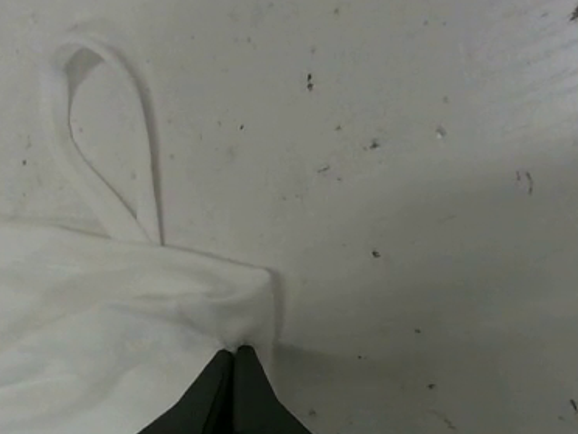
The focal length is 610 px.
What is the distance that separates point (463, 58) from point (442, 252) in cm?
3.7

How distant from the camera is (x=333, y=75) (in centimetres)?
13.4

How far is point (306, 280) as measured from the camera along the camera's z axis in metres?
0.142

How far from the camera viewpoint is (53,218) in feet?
0.603

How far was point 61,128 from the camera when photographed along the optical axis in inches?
6.98

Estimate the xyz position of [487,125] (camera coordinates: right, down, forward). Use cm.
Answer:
(3.7, -1.7, 11.9)

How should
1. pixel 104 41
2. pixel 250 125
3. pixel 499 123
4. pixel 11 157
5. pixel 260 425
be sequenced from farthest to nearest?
pixel 11 157
pixel 104 41
pixel 250 125
pixel 499 123
pixel 260 425

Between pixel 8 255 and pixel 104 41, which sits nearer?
pixel 104 41

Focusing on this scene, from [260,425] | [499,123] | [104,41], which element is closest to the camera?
[260,425]

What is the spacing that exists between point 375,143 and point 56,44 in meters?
0.100

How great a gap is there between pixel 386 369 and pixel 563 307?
3.9cm

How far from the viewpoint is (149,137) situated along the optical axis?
6.33 inches

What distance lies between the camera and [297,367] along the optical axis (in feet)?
0.477

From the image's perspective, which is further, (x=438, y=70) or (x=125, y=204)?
(x=125, y=204)

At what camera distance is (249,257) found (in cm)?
14.9

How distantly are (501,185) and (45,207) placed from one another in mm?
132

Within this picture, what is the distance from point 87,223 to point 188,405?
8.9cm

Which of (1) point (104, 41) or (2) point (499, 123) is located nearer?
(2) point (499, 123)

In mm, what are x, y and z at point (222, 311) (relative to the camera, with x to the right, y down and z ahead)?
(-17, 24, 154)

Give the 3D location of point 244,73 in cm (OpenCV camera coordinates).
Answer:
(-1.0, -3.3, 14.5)

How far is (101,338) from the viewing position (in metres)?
0.176

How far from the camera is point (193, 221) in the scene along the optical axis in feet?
0.514

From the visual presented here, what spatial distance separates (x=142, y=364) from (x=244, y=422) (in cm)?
8.4
